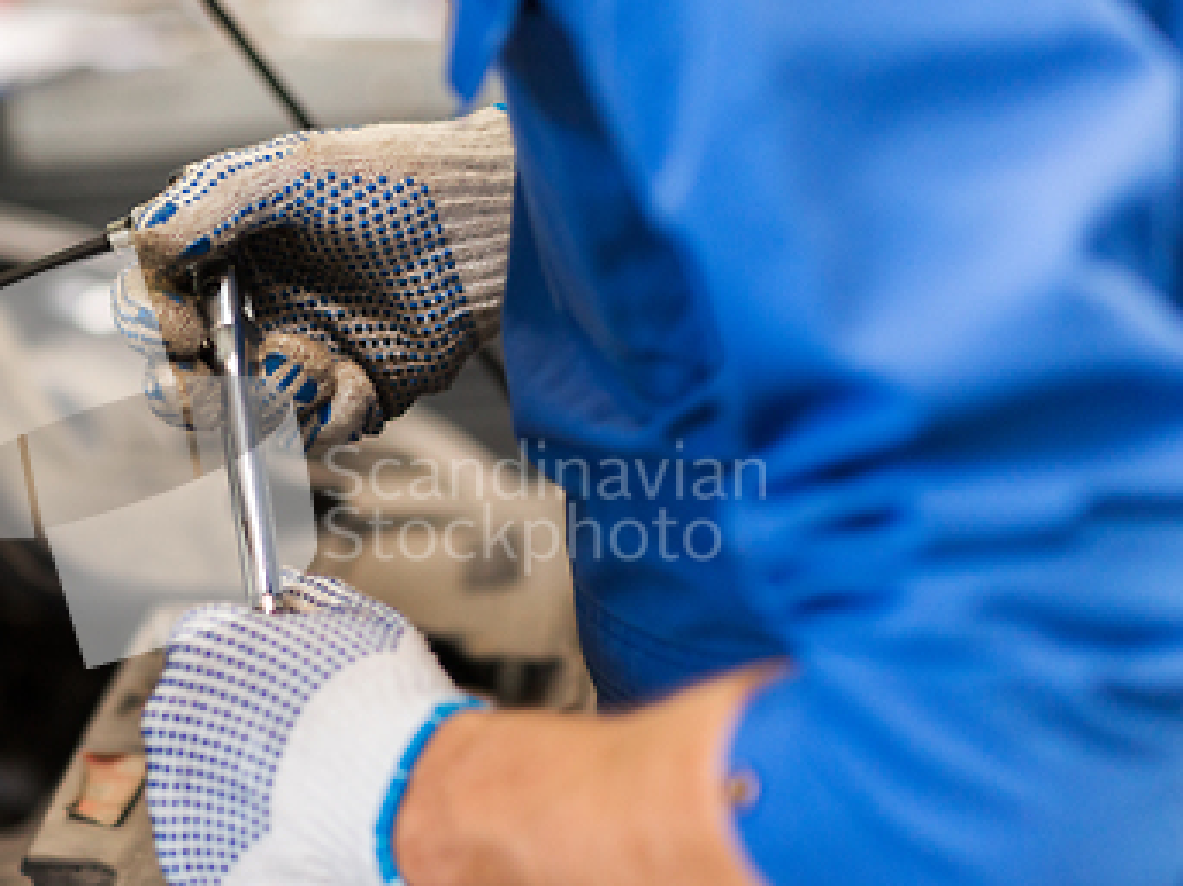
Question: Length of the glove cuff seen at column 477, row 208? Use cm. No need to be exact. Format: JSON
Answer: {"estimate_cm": 9}

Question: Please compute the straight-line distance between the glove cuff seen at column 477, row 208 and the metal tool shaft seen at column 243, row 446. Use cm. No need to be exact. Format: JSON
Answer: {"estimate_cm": 15}

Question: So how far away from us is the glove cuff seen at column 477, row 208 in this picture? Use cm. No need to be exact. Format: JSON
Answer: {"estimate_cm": 77}

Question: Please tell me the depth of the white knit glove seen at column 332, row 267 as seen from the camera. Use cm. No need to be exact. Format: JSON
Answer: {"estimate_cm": 75}

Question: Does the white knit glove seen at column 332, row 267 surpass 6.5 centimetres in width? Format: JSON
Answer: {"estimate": true}

